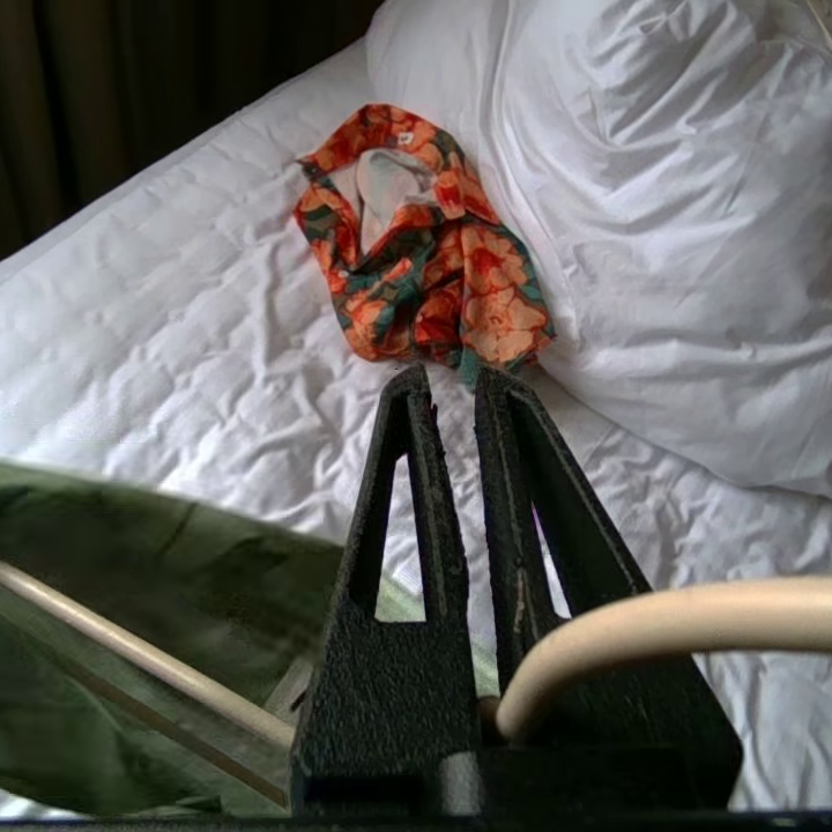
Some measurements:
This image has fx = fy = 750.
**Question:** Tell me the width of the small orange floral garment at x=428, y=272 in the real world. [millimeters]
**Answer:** ~222mm

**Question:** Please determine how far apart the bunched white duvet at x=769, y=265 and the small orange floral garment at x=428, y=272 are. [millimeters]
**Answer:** ~357mm

